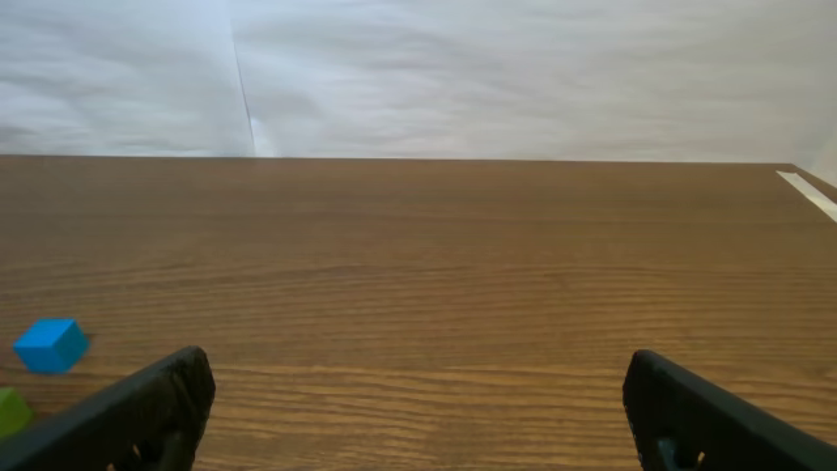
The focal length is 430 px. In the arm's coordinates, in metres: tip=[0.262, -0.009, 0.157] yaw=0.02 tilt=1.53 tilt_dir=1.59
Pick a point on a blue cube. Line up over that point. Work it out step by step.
Blue cube: pixel (54, 343)
Going straight down, the gripper lands: below the image
Gap right in the image ~ -0.251 m
Gap up in the image ~ 0.142 m
Image right, in the arm's axes = (cos(yaw), sin(yaw)) = (cos(0.02), sin(0.02)) = (1.000, 0.020)
Image up, in the arm's axes = (-sin(yaw), cos(yaw)) = (-0.020, 1.000)
Move = gap right * image right + gap up * image up = -0.251 * (1.000, 0.020) + 0.142 * (-0.020, 1.000) = (-0.254, 0.137) m
Goal = tip + move = (0.262, -0.009) + (-0.254, 0.137) = (0.008, 0.128) m
Distance to move = sqrt((-0.254)**2 + 0.137**2) = 0.289 m
Already lined up (within 0.02 m)? 0.289 >= 0.02, so no
